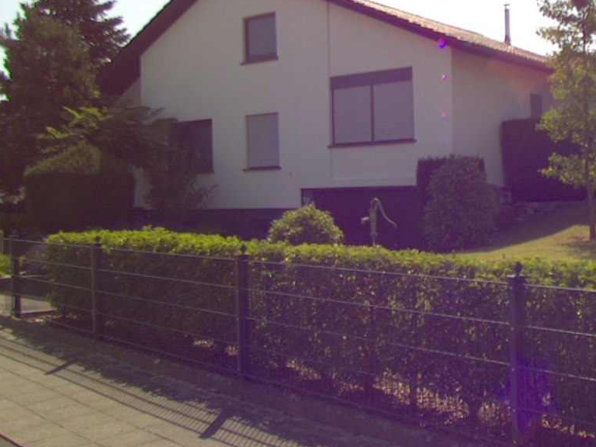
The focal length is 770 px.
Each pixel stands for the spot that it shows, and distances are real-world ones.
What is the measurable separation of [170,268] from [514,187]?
40.9ft

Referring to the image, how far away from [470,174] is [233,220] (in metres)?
9.15

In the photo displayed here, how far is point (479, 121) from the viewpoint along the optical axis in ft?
56.7

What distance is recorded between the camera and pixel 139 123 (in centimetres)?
2226

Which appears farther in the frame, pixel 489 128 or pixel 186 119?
pixel 186 119

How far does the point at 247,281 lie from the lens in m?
6.41

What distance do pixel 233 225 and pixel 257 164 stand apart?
1.76 meters

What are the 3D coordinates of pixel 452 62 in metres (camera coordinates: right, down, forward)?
(3.35, -3.40, 16.42)

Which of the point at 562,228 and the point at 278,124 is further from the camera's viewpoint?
the point at 278,124

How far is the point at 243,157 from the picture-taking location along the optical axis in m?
21.0

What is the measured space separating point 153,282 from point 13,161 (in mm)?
14810

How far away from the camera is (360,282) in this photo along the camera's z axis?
16.5 ft

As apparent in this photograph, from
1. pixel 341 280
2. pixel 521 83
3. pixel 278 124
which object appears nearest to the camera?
pixel 341 280

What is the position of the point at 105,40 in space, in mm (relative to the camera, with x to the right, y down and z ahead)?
(-6753, -6429, 29281)

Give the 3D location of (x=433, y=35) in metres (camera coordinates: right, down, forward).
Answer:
(2.89, -3.93, 16.23)

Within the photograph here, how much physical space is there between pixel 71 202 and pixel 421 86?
8.19m

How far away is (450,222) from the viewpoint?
44.3 ft

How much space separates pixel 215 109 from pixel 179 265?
1501 centimetres

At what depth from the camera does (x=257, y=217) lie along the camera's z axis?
2078 cm

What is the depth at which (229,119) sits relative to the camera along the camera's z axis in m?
21.3

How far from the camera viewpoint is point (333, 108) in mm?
18789

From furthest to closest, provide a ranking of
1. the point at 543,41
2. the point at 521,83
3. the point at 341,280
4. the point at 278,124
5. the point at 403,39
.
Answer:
1. the point at 278,124
2. the point at 521,83
3. the point at 403,39
4. the point at 543,41
5. the point at 341,280

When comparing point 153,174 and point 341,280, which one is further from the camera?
point 153,174
